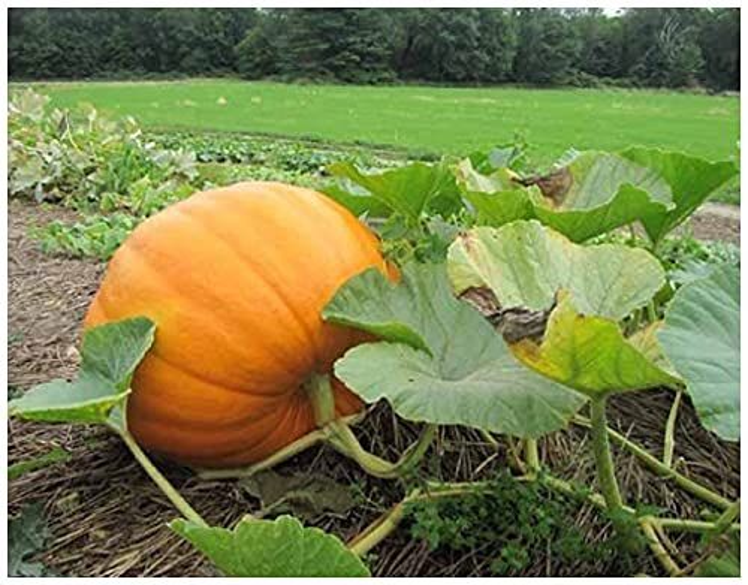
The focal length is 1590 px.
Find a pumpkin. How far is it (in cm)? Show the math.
Position in the image: (234, 317)
Edges: (180, 461), (287, 186)
Size in the image = √((287 - 180)² + (461 - 186)²) = 295 px
Physical size ≈ 46.0 cm
Depth = focal length × physical size / size in the image = 1590 × 46.0 / 295 = 247.9 cm
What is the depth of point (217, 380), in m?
2.45
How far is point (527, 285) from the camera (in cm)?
226.6
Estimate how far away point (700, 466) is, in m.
2.64
